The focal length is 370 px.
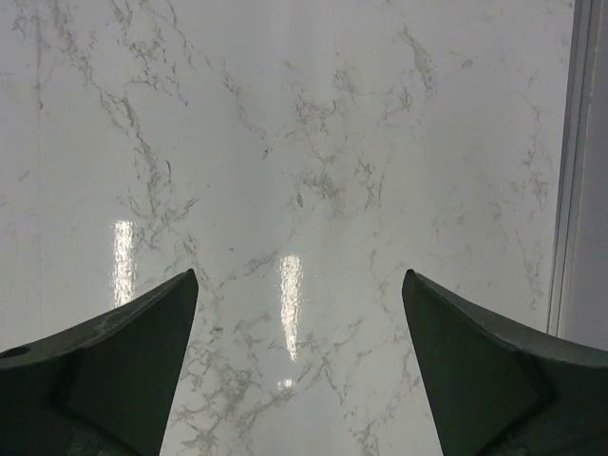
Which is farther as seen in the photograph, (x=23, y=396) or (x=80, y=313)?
(x=80, y=313)

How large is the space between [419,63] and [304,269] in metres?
0.234

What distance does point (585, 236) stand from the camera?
1.340 feet

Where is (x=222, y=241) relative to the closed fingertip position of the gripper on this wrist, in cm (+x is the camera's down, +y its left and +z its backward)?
(-0.8, 7.4, -20.7)

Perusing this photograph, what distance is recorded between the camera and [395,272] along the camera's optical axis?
1.243ft

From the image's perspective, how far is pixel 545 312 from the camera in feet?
1.320

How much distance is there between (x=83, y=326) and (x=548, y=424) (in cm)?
10.1

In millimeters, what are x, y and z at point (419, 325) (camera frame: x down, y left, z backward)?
(34, -41, -130)

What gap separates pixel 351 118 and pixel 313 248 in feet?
0.435

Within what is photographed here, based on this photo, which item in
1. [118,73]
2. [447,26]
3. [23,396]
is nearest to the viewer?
[23,396]

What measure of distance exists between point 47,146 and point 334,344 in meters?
0.329

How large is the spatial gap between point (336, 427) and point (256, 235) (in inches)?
8.60

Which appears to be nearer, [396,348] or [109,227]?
[109,227]

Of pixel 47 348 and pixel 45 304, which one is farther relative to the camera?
pixel 45 304

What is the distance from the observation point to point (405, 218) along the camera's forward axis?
0.376 meters

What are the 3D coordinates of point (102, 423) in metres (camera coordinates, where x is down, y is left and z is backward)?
(0.043, 0.044, -0.081)

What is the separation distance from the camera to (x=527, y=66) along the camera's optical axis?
379 millimetres

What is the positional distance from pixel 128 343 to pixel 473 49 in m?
0.410

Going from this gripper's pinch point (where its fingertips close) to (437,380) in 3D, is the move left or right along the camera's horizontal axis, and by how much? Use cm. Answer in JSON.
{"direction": "right", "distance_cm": 4.3}

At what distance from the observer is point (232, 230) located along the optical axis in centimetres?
35.7

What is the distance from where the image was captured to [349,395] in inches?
15.09

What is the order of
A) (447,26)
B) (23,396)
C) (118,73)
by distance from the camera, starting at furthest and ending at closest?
(447,26)
(118,73)
(23,396)

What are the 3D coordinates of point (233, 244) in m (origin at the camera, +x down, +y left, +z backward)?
(0.015, 0.067, -0.358)

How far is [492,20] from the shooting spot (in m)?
0.371

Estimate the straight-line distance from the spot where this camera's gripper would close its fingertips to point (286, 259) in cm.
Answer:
21.7

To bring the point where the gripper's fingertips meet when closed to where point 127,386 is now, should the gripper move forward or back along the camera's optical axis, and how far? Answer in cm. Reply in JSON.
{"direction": "back", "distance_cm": 5.7}

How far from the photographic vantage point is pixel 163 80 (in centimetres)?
34.0
